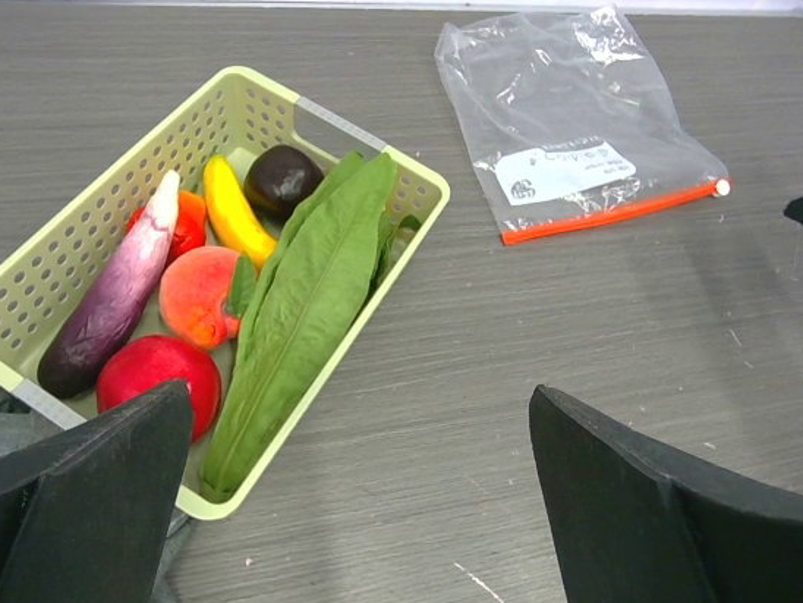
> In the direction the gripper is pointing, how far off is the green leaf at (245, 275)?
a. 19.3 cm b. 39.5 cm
a
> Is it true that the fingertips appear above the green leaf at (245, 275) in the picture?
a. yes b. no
b
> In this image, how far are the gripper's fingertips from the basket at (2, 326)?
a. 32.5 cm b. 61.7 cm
a
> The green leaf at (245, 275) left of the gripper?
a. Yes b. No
a
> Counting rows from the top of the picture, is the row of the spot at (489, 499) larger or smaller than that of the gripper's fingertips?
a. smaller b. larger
b
